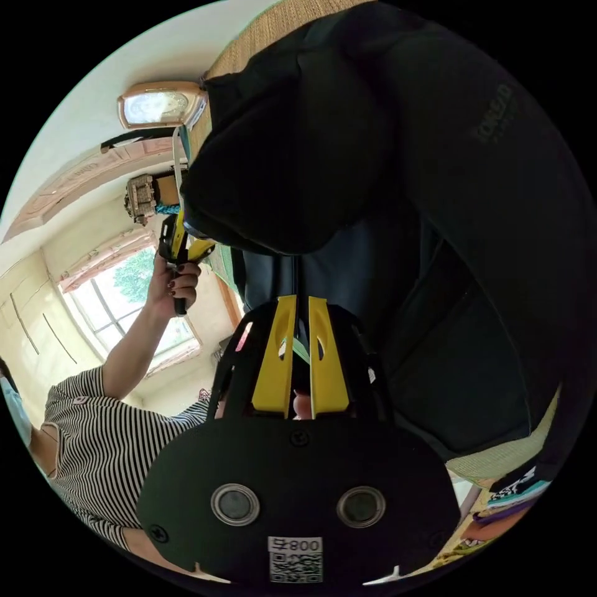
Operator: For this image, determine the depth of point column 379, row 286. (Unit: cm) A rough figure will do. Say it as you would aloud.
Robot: Sixteen centimetres.
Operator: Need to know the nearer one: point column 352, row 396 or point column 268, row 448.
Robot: Point column 268, row 448.
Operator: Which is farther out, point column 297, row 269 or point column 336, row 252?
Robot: Point column 297, row 269.
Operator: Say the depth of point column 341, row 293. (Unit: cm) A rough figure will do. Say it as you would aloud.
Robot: Twenty-one centimetres.
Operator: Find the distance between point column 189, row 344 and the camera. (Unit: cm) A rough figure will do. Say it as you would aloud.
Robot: Three hundred sixty-three centimetres.
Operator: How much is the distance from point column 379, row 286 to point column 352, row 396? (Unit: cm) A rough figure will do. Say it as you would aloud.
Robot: Thirteen centimetres.
